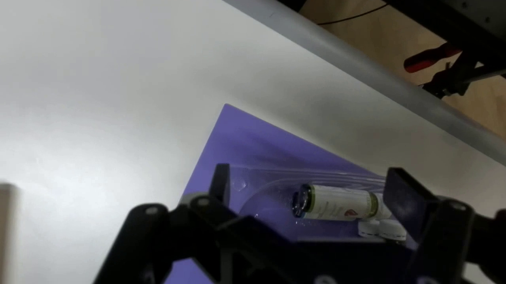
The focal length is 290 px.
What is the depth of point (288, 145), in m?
0.284
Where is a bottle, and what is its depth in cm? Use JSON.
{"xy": [322, 202], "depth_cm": 24.1}
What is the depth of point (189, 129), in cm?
26.7
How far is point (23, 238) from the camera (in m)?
0.240
